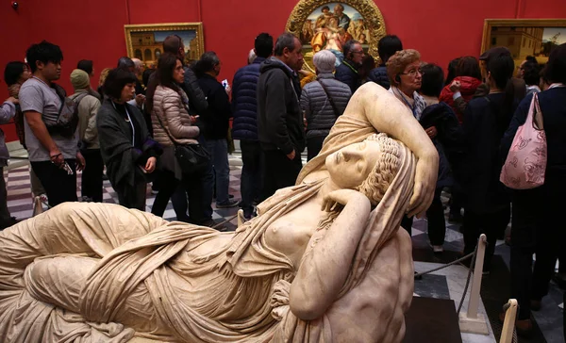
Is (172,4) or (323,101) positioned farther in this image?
(172,4)

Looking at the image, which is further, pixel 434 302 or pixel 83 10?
pixel 83 10

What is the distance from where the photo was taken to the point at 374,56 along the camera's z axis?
7609 mm

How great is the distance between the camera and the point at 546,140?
8.84ft

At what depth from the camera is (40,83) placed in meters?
3.62

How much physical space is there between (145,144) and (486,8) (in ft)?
18.9

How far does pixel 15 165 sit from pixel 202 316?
24.9ft

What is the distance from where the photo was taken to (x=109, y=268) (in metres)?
2.04

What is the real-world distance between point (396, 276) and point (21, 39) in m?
9.49

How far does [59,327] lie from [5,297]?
34cm

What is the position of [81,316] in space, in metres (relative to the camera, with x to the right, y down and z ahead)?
(-0.94, 0.67, 2.05)

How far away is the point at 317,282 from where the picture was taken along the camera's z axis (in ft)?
4.93

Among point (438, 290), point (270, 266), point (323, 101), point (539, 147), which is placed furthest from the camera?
point (323, 101)

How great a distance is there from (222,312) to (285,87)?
223cm

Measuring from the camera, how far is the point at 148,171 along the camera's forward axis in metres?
3.70

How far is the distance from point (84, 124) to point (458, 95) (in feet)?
12.7

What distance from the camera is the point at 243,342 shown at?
77.5 inches

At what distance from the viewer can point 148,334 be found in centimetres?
205

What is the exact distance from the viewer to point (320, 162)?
2.18 m

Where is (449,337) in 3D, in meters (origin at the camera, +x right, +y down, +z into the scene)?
(0.98, 0.98, 2.59)

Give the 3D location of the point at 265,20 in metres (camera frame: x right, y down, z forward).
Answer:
(-0.31, -2.70, 7.87)

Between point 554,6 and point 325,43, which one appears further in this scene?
point 325,43

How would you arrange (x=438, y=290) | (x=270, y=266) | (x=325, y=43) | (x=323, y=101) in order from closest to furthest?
1. (x=270, y=266)
2. (x=438, y=290)
3. (x=323, y=101)
4. (x=325, y=43)
